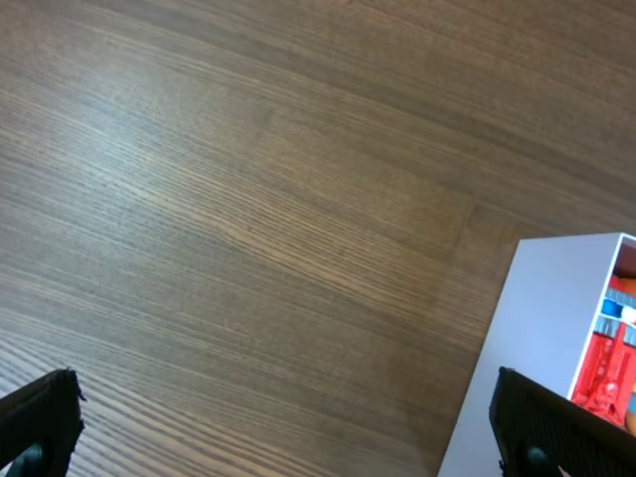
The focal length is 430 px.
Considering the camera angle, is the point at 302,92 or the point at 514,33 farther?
the point at 514,33

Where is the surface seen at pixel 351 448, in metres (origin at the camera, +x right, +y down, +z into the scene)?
(0.023, 0.148, 0.305)

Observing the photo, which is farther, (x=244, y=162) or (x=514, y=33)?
(x=514, y=33)

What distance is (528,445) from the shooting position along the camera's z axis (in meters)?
0.085

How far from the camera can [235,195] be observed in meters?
0.304

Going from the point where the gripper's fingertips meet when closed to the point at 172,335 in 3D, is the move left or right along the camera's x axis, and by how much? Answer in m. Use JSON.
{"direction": "left", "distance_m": 0.093}

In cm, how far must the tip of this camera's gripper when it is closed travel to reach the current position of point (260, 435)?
22.9

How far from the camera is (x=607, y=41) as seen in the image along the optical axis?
1.151 ft

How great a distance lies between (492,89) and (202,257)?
0.251 metres

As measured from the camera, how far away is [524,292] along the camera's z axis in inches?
11.69

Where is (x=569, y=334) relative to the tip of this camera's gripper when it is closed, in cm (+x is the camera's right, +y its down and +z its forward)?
(14.3, 1.8, 14.6)

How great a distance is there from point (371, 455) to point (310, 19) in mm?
320

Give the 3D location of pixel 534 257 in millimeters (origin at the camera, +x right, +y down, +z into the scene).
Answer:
(147, 13, 303)

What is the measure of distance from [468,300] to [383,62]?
0.187m

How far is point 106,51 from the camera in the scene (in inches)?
11.73

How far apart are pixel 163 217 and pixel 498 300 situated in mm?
251

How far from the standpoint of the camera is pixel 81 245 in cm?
28.7

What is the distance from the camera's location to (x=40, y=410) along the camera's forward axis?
0.252 feet

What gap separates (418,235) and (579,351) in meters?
0.126

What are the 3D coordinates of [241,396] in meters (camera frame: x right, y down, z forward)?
(-0.053, 0.110, 0.296)

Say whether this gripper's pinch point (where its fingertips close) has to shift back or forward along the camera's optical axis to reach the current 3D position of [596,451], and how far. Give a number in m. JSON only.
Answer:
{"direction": "back", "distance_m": 0.028}

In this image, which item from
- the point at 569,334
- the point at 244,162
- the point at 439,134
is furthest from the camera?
the point at 439,134

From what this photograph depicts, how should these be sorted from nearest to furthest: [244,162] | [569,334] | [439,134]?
[569,334] < [244,162] < [439,134]

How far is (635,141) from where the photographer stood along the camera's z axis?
1.144 feet

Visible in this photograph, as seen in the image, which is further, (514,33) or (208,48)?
(514,33)

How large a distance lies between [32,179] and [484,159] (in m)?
0.327

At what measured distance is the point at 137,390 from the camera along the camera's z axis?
0.287 meters
